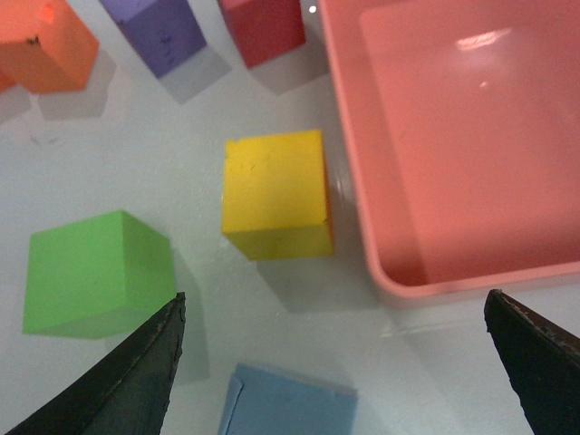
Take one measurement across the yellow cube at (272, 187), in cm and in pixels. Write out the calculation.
Actual span ≈ 8.3 cm
Endpoints: (267, 135), (280, 259)
Span in pixels = √((280 - 267)² + (259 - 135)²) = 125 px
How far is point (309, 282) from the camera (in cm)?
25.0
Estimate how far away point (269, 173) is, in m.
0.21
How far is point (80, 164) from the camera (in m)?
0.32
